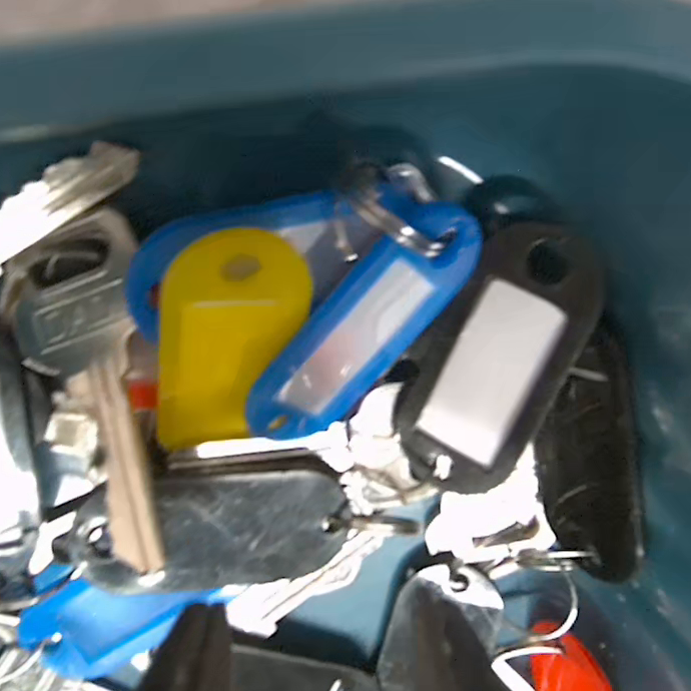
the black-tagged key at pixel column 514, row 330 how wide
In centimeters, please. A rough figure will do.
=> Approximately 2 cm.
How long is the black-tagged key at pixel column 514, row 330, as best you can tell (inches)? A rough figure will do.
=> Approximately 2 in.
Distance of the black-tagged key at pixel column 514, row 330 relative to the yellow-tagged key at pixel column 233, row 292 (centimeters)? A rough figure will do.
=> About 5 cm.
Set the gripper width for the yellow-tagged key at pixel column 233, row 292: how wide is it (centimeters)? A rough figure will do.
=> Close to 2 cm.
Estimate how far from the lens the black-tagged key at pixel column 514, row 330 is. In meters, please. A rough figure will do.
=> About 0.11 m from the camera.
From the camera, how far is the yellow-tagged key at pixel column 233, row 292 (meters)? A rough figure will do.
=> I'd say 0.10 m.
